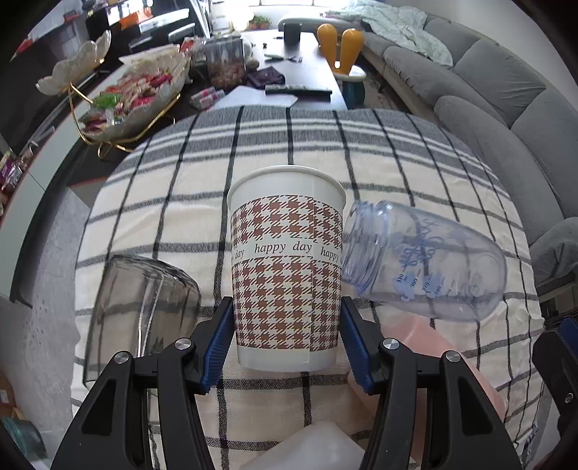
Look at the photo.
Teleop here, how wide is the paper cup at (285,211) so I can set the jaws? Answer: 2.0 inches
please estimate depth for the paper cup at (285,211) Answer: 3.9 inches
